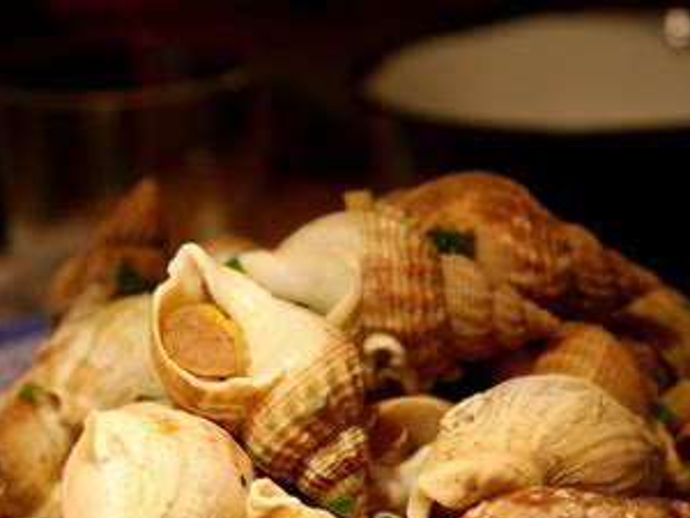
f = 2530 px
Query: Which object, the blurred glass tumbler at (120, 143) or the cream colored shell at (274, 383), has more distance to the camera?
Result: blurred glass tumbler
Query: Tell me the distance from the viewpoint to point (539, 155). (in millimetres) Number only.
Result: 663
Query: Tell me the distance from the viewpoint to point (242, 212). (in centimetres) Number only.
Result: 88.4
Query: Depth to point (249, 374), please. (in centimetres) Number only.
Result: 48.0
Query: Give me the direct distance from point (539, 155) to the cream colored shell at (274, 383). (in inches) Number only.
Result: 8.2
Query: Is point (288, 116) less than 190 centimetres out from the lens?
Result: yes
